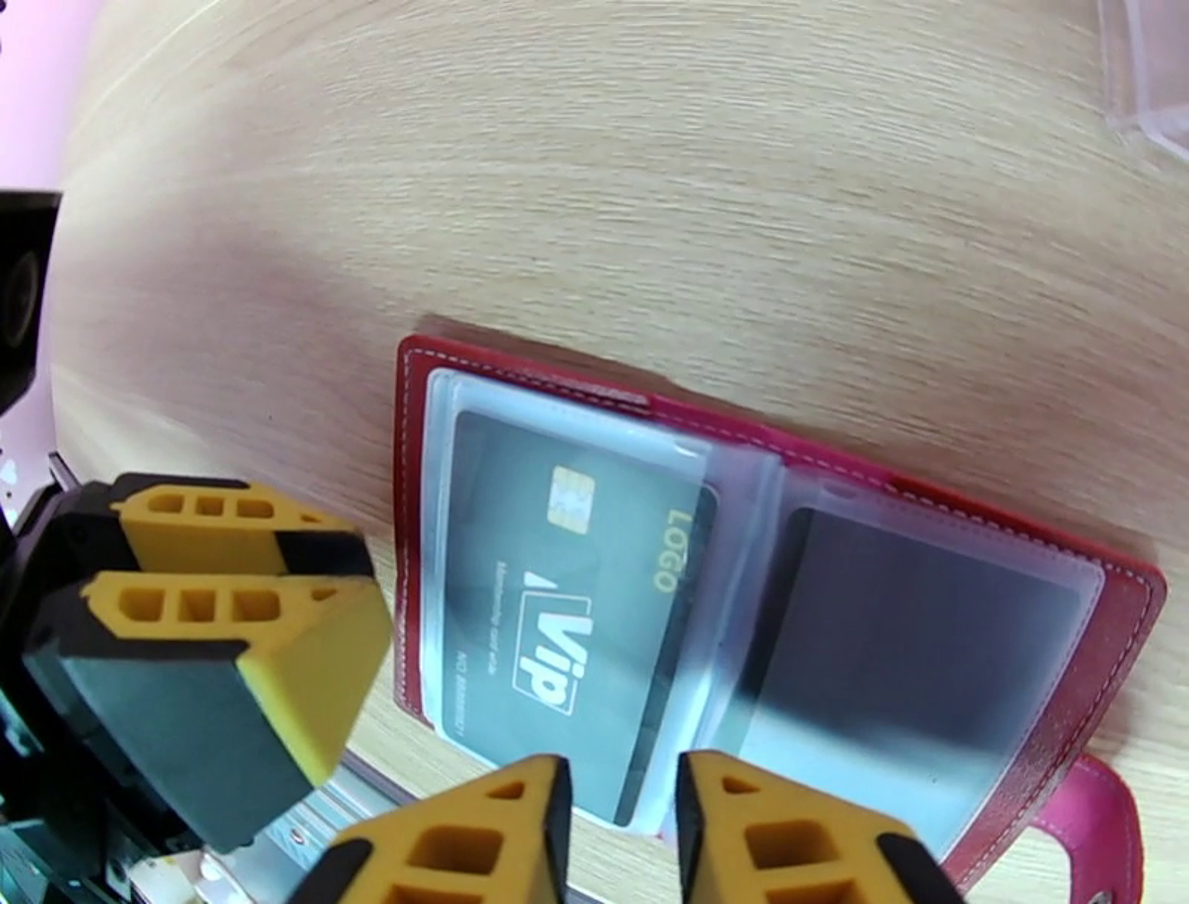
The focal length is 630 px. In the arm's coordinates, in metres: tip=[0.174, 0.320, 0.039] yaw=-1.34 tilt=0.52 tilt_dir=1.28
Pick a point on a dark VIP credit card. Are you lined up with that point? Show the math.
Dark VIP credit card: at (574, 623)
Going straight down, the gripper lands at: (692, 696)
Error right in the image: about -0.024 m
Error up in the image: about 0.011 m
Image right, in the arm's axes = (cos(yaw), sin(yaw)) = (cos(-1.34), sin(-1.34)) = (0.229, -0.973)
Image up, in the arm's axes = (-sin(yaw), cos(yaw)) = (0.973, 0.229)
Move = error right * image right + error up * image up = -0.024 * (0.229, -0.973) + 0.011 * (0.973, 0.229) = (0.005, 0.026) m
Goal = tip + move = (0.174, 0.320) + (0.005, 0.026) = (0.179, 0.346) m
Length of the move = sqrt(0.005^2 + 0.026^2) = 0.026 m
Lined up (within 0.02 m)? 0.026 >= 0.02, so no
